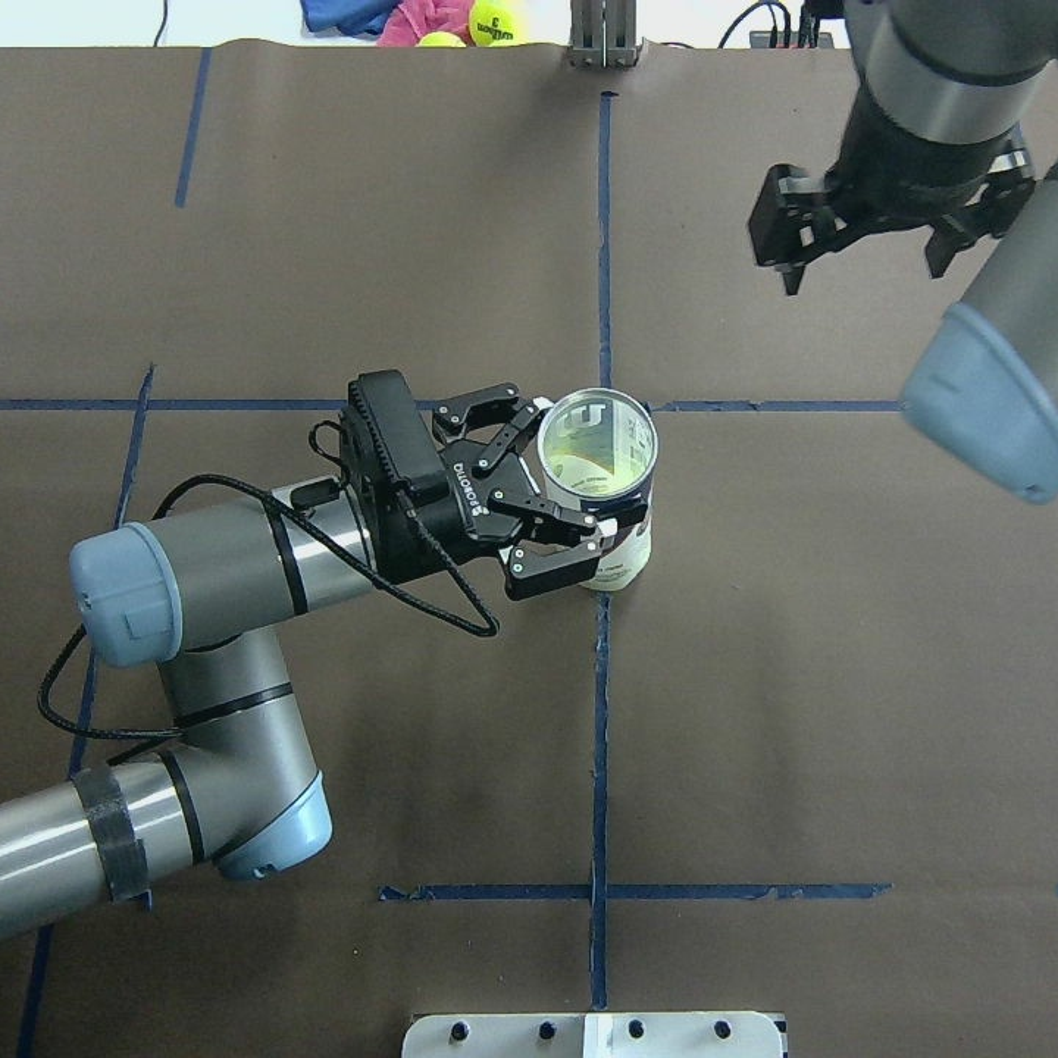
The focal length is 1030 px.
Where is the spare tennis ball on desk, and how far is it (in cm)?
(491, 22), 112.2 cm
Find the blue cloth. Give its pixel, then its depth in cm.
(362, 18), 117.1 cm
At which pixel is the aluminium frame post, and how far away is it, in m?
(603, 33), 0.990 m
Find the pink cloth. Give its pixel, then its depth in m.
(410, 21), 1.157 m
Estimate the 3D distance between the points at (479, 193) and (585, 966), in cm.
68.6
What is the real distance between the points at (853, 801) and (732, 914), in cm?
12.5
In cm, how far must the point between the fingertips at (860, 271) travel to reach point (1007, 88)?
21.2
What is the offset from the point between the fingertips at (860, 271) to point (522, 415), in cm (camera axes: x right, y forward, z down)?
-21.4, 3.6, 8.5
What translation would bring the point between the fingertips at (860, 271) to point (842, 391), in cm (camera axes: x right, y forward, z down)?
4.4, 26.3, 4.0
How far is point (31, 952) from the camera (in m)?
0.736
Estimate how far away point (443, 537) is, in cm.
60.6
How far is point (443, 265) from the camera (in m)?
0.944
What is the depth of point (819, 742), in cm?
79.6
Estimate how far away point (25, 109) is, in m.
1.008
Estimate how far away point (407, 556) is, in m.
0.601
